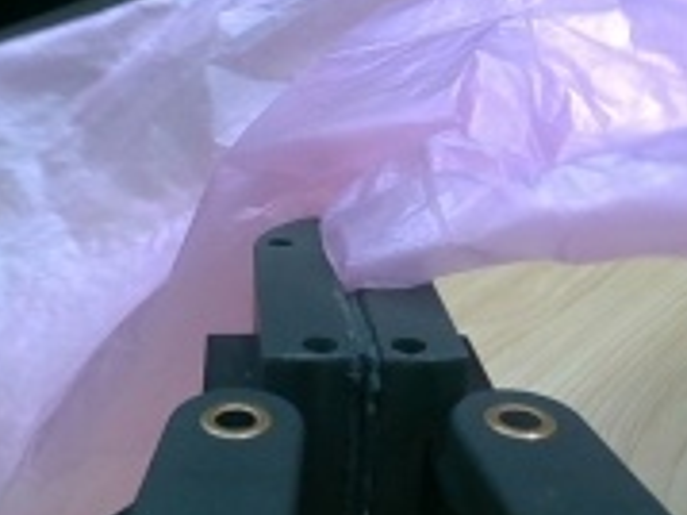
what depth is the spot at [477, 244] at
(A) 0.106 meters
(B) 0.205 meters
(A) 0.106 meters
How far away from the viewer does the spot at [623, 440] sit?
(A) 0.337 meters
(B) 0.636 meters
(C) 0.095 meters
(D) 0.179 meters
(A) 0.337 meters
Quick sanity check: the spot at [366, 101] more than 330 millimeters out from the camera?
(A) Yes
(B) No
(B) No
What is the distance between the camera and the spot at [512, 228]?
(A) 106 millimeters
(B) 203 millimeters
(A) 106 millimeters
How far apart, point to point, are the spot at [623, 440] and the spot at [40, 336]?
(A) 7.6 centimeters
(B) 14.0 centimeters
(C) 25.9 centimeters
(C) 25.9 centimeters
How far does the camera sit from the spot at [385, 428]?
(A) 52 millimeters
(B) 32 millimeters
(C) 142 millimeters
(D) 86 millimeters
(D) 86 millimeters
